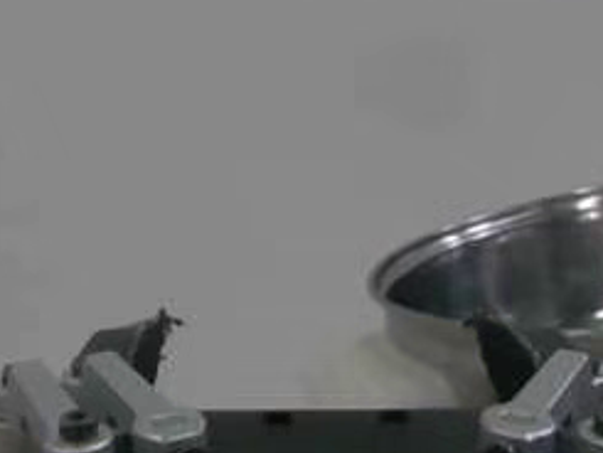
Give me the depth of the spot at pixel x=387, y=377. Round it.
Roughly 68 cm.
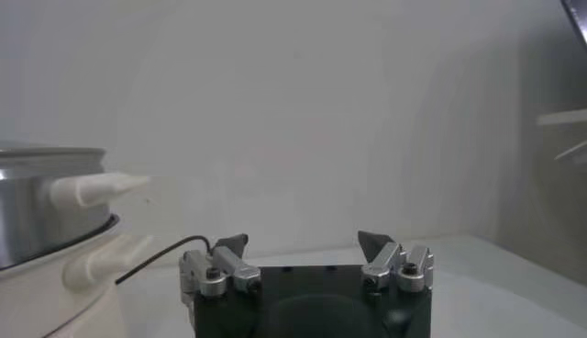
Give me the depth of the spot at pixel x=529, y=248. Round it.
Roughly 62 cm.
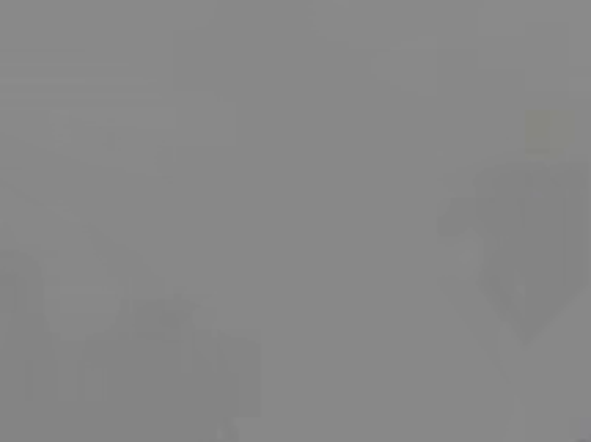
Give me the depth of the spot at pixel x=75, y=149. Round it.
Roughly 65 cm.
